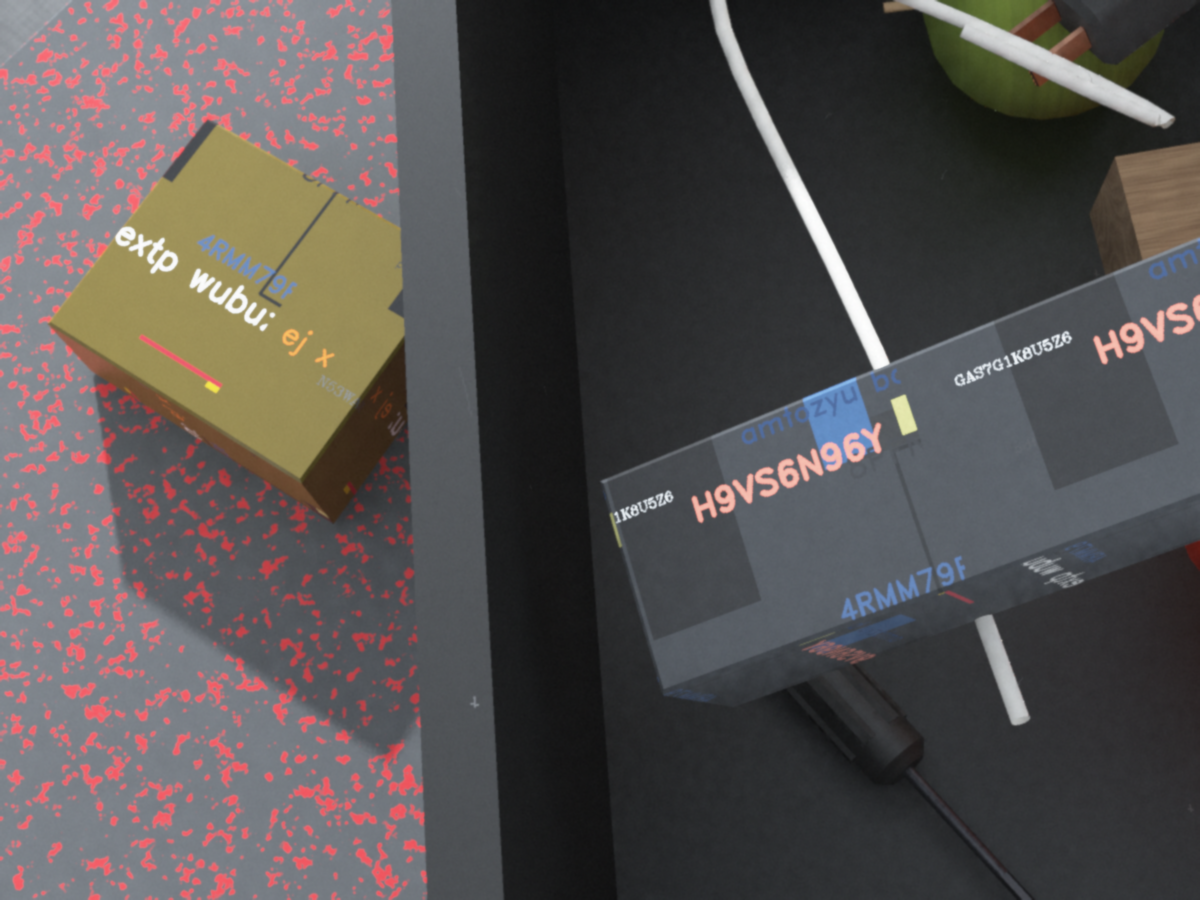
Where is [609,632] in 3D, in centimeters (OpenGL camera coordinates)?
(0.2, -4.6, -51.3)

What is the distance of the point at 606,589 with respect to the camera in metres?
0.52

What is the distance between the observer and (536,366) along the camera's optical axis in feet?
1.47

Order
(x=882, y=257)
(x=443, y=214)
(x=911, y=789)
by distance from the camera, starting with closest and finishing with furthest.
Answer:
1. (x=443, y=214)
2. (x=911, y=789)
3. (x=882, y=257)

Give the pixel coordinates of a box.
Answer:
(254,318)

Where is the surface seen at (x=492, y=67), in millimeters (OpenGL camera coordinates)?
(-23, 81, -431)

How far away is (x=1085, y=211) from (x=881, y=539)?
0.21 meters

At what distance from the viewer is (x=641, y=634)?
20.15 inches

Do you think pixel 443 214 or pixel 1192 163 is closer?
pixel 443 214

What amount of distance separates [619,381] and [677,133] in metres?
0.07

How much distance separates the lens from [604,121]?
56.5 cm

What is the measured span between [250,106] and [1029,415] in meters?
0.31

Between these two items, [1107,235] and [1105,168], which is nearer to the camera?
[1107,235]

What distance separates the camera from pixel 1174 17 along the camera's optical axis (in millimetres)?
474

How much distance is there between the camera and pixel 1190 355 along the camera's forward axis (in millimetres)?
338

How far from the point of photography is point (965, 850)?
483 millimetres

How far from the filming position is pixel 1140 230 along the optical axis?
0.46m
